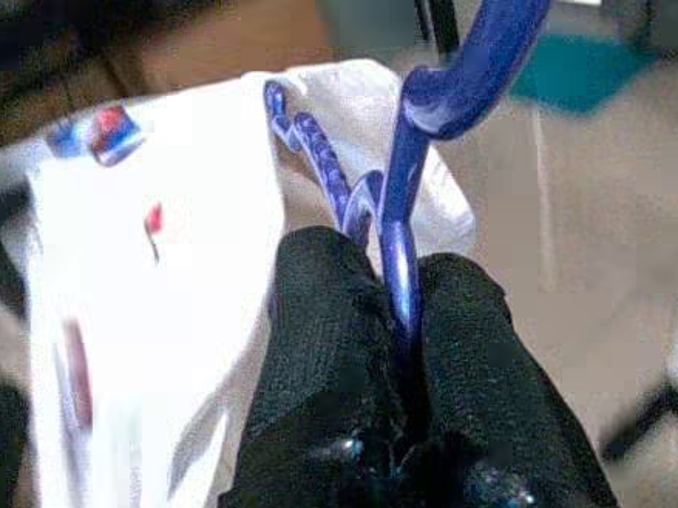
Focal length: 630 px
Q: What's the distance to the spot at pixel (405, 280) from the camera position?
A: 8.2 cm
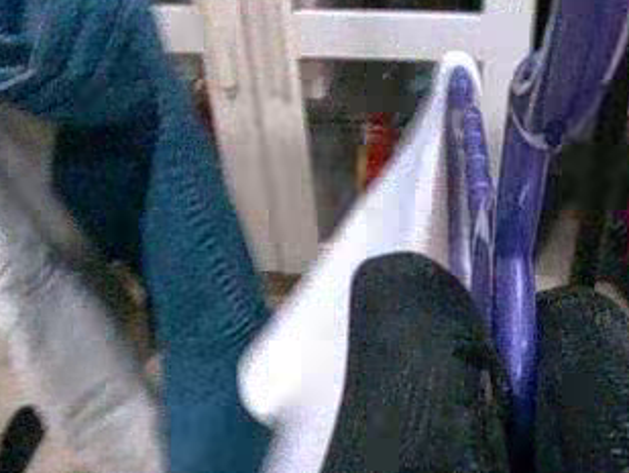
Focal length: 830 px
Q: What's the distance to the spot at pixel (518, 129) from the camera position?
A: 7.3 cm
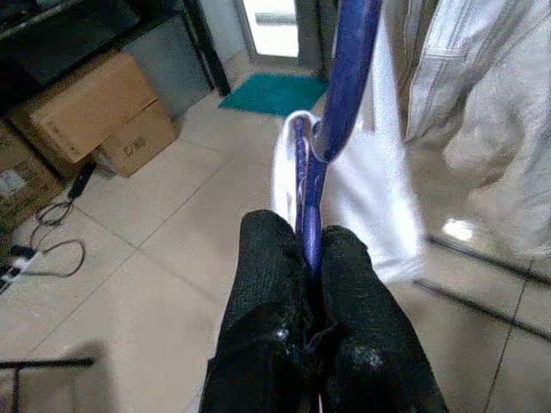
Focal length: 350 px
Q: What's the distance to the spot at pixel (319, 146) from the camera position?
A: 7.0 cm
